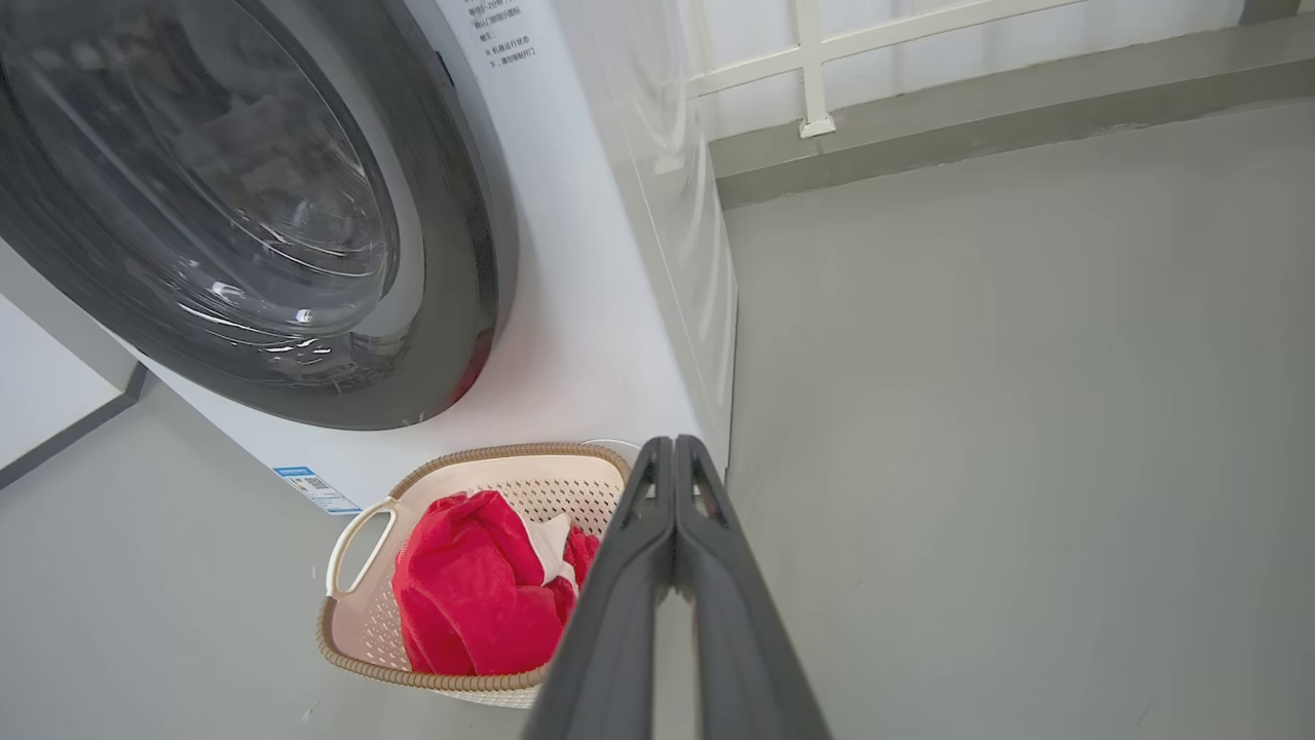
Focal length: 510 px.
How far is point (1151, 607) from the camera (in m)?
0.386
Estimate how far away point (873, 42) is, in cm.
103.6
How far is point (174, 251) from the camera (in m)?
0.465
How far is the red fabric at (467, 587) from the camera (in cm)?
41.4
